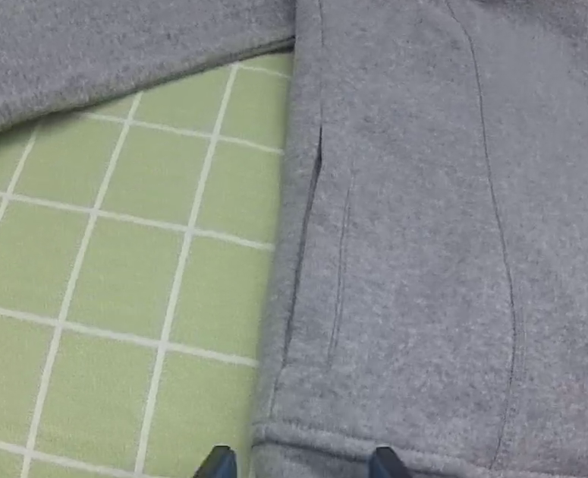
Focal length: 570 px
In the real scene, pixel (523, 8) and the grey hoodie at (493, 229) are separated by 173 mm, point to point.
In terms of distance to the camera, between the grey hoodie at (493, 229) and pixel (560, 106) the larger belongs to pixel (560, 106).
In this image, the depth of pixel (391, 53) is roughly 270 mm.
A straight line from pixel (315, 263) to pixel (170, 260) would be 53 mm long.
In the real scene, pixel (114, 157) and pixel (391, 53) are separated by 142 mm, point to point.
